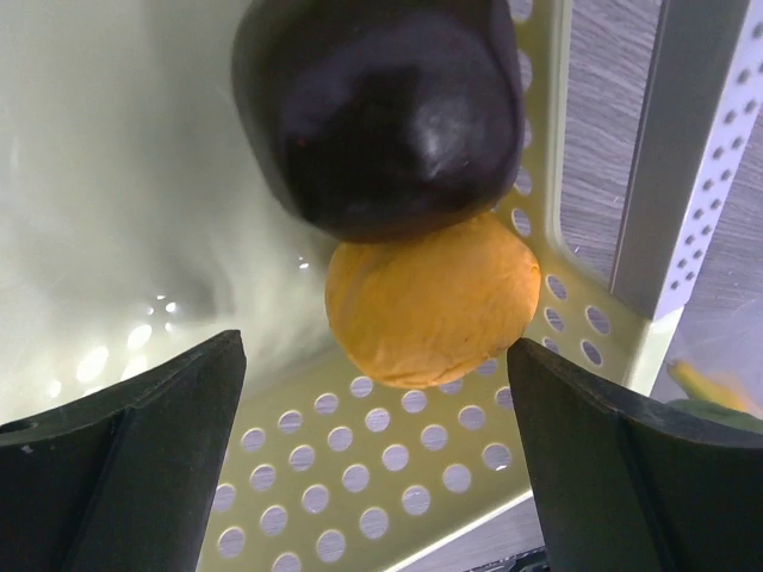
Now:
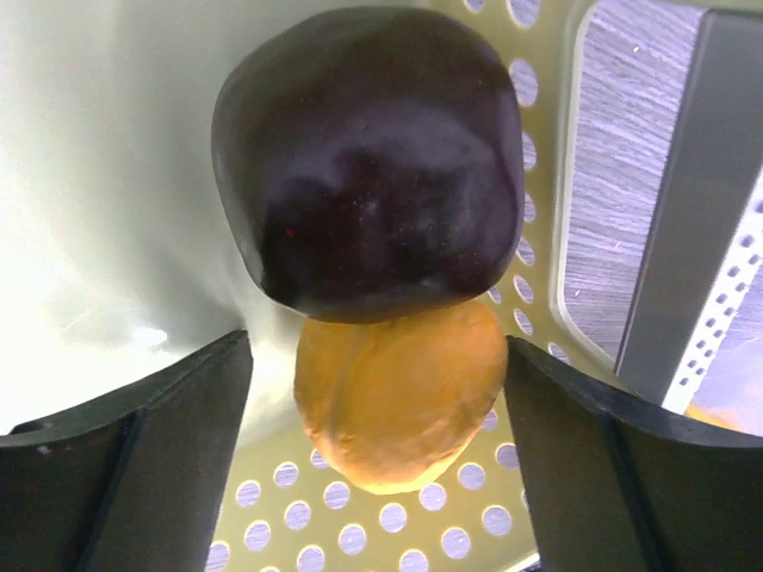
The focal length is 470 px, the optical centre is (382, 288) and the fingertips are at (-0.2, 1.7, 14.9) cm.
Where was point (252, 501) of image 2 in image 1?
[258, 447]
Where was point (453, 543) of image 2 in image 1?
[454, 479]
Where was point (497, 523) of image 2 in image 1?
[497, 459]
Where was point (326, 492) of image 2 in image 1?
[329, 437]
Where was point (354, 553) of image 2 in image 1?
[358, 489]
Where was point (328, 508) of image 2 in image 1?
[332, 450]
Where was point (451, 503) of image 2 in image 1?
[452, 443]
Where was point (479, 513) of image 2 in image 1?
[480, 450]
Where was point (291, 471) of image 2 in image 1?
[296, 417]
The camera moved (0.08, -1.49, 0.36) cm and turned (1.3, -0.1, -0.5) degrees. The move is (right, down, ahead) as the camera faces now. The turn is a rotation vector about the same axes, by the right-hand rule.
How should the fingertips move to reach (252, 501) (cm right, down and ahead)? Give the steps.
Match in image 1: (258, 447)
Lens distortion: small
With the camera's turn undone = (258, 447) rotated by (-1.3, 0.1, 0.5) degrees = (256, 458)
Shift in y = 458 - 501 = -43 px
Pixels from centre = 458 - 288 = 170 px
Depth = (focal length · move down - pixels from centre · move ahead) / shift = (470 · (-1.49) - 170 · 0.36) / (-43) = (-700.3 - 61.2) / (-43) = -761.5 / (-43) = 17.7 cm
Right of the camera = (x - centre x) · depth / focal length = (252 - 382) · 17.7 / 470 = -4.9 cm
Down from the camera = (y - centre y) · depth / focal length = (501 - 288) · 17.7 / 470 = 8.0 cm
From the fingertips = (right, down, depth) - fingertips = (-4.9, 8.0, 17.7) - (-0.2, 1.7, 14.9) = (-4.7, 6.3, 2.8) cm
Between the fingers? no
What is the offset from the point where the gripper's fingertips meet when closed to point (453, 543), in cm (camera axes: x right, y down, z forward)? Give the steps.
Match in image 1: (454, 479)
Lens distortion: small
With the camera's turn undone = (454, 479) rotated by (-1.3, 0.1, 0.5) degrees = (454, 492)
Shift in y = 492 - 543 = -51 px
Pixels from centre = 492 - 288 = 204 px
Depth = (focal length · move down - pixels from centre · move ahead) / shift = (470 · (-1.49) - 204 · 0.36) / (-51) = (-700.3 - 73.44) / (-51) = -773.74 / (-51) = 15.2 cm
Right of the camera ≈ 2.3 cm
Down from the camera ≈ 8.4 cm
From the fingertips = (right, down, depth) - fingertips = (2.3, 8.4, 15.2) - (-0.2, 1.7, 14.9) = (2.5, 6.7, 0.3) cm
Between the fingers? no
